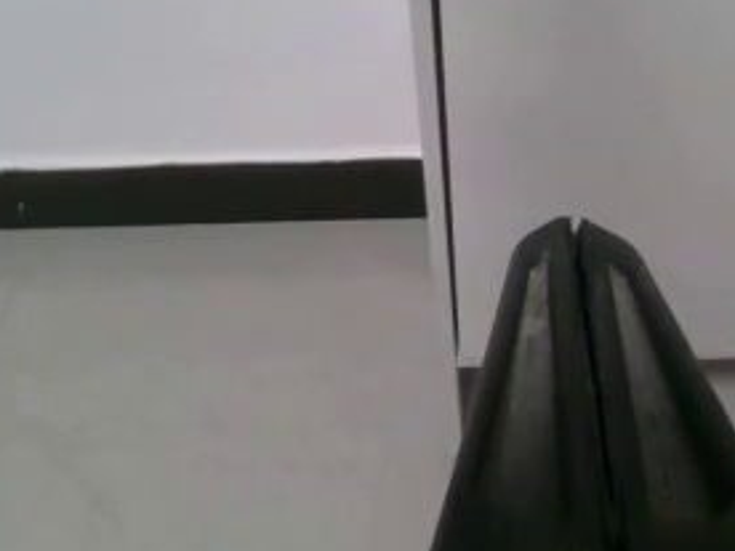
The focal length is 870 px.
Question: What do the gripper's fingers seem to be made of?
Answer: Dark rubber or plastic.

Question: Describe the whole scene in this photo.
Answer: Two dark gripper fingers point up from the lower right, with their tips close together. Behind them is a pale grey surface, with a dark strip along the base of a white wall on the left and a large plain white panel on the right. No small loose objects are in view.

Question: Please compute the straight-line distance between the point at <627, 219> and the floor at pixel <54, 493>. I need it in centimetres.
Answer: Approx. 38.2 centimeters.

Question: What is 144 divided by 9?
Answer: 144 divided by 9 is 16.

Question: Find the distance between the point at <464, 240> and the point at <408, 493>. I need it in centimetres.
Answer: Approx. 21.0 centimeters.

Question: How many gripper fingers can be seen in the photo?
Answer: Two gripper fingers can be seen.

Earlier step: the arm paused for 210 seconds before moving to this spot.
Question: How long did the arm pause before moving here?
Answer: The arm paused for 210 seconds.

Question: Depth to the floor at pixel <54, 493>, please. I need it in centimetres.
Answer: Approx. 54.7 centimeters.

